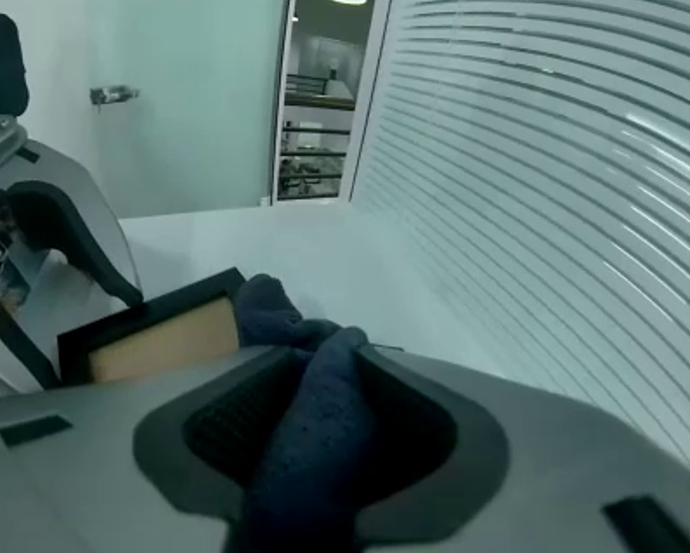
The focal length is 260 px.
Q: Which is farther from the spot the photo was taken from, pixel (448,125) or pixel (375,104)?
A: Pixel (375,104)
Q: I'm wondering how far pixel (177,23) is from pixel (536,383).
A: 161.4 centimetres
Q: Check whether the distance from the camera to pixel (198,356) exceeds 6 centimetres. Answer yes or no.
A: Yes
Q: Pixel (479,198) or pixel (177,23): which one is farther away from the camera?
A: Pixel (177,23)
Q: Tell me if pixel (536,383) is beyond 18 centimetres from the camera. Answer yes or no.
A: Yes
